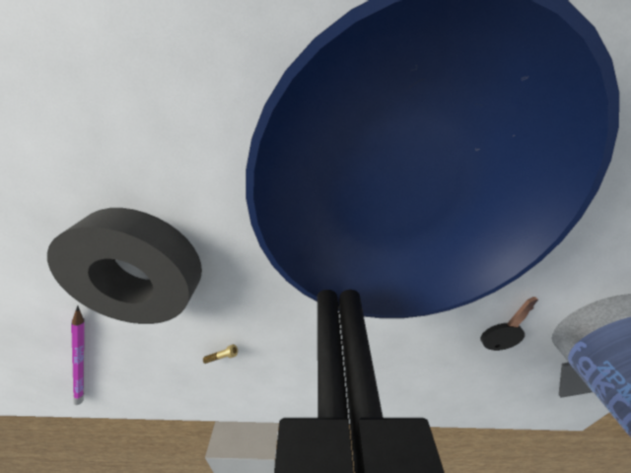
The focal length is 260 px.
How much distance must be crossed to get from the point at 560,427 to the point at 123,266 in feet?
1.41

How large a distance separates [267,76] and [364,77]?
37 millimetres

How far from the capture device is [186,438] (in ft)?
6.26

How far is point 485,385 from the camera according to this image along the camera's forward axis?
0.747 feet

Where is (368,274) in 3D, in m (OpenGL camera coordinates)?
(0.029, -0.021, -0.141)

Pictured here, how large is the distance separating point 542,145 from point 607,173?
0.05 m

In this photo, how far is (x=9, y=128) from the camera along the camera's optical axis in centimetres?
11.3

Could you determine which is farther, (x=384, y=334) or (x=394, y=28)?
(x=384, y=334)

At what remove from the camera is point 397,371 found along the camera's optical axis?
0.22 meters

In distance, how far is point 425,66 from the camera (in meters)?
0.09

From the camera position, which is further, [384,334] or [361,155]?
[384,334]

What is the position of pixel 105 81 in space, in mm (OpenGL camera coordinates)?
(-83, 61, -102)

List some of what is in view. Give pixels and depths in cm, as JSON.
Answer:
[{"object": "bolt", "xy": [221, 354], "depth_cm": 19.5}, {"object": "key", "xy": [508, 330], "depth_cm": 17.9}, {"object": "bowl", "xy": [432, 150], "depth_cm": 11.1}, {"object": "pencil", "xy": [78, 356], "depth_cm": 19.8}]

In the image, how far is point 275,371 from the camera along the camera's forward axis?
0.720 ft

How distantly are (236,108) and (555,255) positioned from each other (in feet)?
0.60

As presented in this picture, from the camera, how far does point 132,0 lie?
0.291ft

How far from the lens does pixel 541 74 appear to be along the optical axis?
0.277 ft

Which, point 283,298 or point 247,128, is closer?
point 247,128
